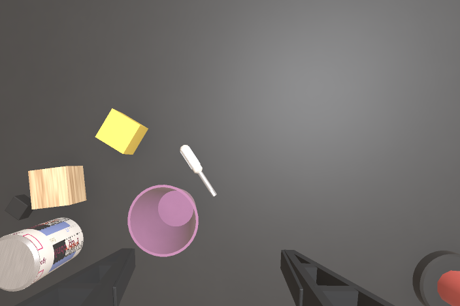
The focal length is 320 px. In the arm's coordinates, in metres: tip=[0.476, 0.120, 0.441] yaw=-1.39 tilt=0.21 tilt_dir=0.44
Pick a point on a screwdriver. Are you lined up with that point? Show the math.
Screwdriver: pixel (196, 166)
Going straight down, the gripper lands at: (221, 187)
Gap right in the picture ≈ -0.036 m
Gap up in the picture ≈ 0.031 m
Picture right, in the arm's axes = (cos(yaw), sin(yaw)) = (cos(-1.39), sin(-1.39)) = (0.180, -0.984)
Picture up, in the arm's axes = (-sin(yaw), cos(yaw)) = (0.984, 0.180)
Move = gap right * picture right + gap up * picture up = -0.036 * (0.180, -0.984) + 0.031 * (0.984, 0.180) = (0.024, 0.041) m
New position = tip + move = (0.476, 0.120) + (0.024, 0.041) = (0.500, 0.161) m
Length of the move = sqrt(0.024^2 + 0.041^2) = 0.048 m
Lined up (within 0.02 m)? 0.048 >= 0.02, so no
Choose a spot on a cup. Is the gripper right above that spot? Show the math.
Cup: pixel (163, 220)
Going straight down, the gripper lands at: (221, 187)
Gap right in the picture ≈ -0.086 m
Gap up in the picture ≈ -0.050 m
Picture right, in the arm's axes = (cos(yaw), sin(yaw)) = (cos(-1.39), sin(-1.39)) = (0.180, -0.984)
Picture up, in the arm's axes = (-sin(yaw), cos(yaw)) = (0.984, 0.180)
Move = gap right * picture right + gap up * picture up = -0.086 * (0.180, -0.984) + (-0.050) * (0.984, 0.180) = (-0.065, 0.076) m
New position = tip + move = (0.476, 0.120) + (-0.065, 0.076) = (0.411, 0.196) m
Length of the move = sqrt((-0.065)^2 + 0.076^2) = 0.100 m
Lined up (within 0.02 m)? 0.100 >= 0.02, so no
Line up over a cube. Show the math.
Cube: pixel (57, 186)
Going straight down, the gripper lands at: (221, 187)
Gap right in the picture ≈ -0.225 m
Gap up in the picture ≈ 0.002 m
Picture right, in the arm's axes = (cos(yaw), sin(yaw)) = (cos(-1.39), sin(-1.39)) = (0.180, -0.984)
Picture up, in the arm's axes = (-sin(yaw), cos(yaw)) = (0.984, 0.180)
Move = gap right * picture right + gap up * picture up = -0.225 * (0.180, -0.984) + 0.002 * (0.984, 0.180) = (-0.039, 0.222) m
New position = tip + move = (0.476, 0.120) + (-0.039, 0.222) = (0.437, 0.342) m
Length of the move = sqrt((-0.039)^2 + 0.222^2) = 0.225 m
Lined up before moving (within 0.02 m)? 0.225 >= 0.02, so no
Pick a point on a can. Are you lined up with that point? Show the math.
Can: pixel (32, 253)
Going straight down, the gripper lands at: (221, 187)
Gap right in the picture ≈ -0.215 m
Gap up in the picture ≈ -0.069 m
Picture right, in the arm's axes = (cos(yaw), sin(yaw)) = (cos(-1.39), sin(-1.39)) = (0.180, -0.984)
Picture up, in the arm's axes = (-sin(yaw), cos(yaw)) = (0.984, 0.180)
Move = gap right * picture right + gap up * picture up = -0.215 * (0.180, -0.984) + (-0.069) * (0.984, 0.180) = (-0.107, 0.199) m
New position = tip + move = (0.476, 0.120) + (-0.107, 0.199) = (0.369, 0.319) m
Length of the move = sqrt((-0.107)^2 + 0.199^2) = 0.226 m
Lined up (within 0.02 m)? 0.226 >= 0.02, so no
